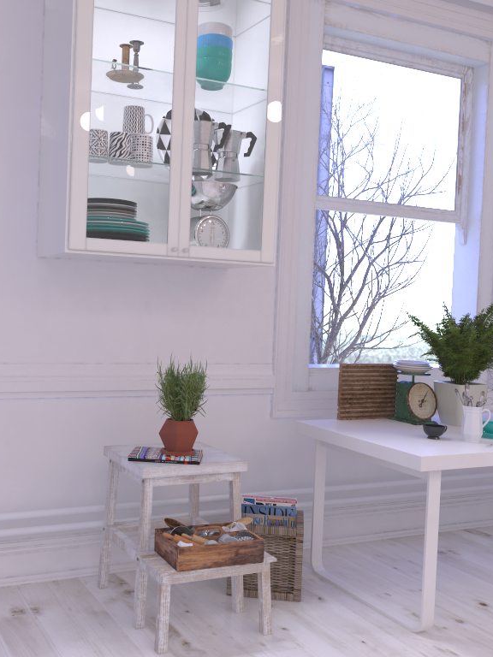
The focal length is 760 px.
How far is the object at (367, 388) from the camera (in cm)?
322.4
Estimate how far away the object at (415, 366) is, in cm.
319.9
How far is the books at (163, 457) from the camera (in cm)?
267.0
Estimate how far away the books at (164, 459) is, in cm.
267.0
